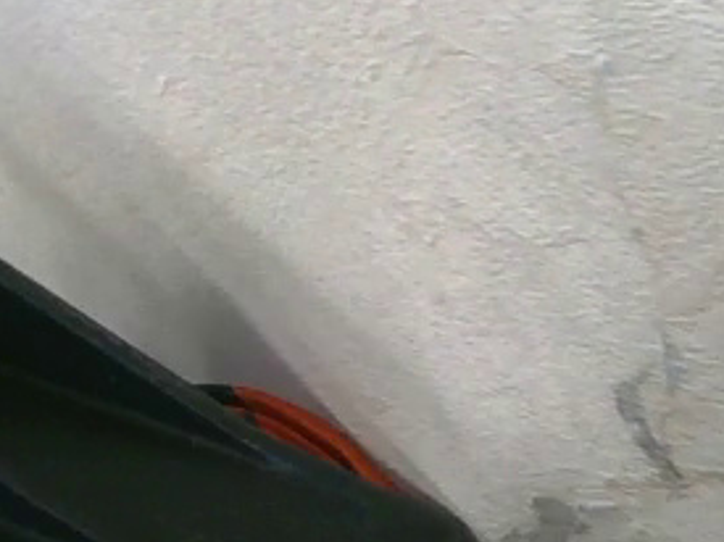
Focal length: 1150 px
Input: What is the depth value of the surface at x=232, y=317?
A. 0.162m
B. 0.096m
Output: A
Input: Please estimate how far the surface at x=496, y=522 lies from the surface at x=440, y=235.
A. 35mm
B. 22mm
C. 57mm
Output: A
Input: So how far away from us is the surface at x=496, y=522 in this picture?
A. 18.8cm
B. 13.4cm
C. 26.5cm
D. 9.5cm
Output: B
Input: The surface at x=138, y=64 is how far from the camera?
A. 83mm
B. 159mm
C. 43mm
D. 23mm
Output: B
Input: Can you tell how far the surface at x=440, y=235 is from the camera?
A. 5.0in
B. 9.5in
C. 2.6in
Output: A
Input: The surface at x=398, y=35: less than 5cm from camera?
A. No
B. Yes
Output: A
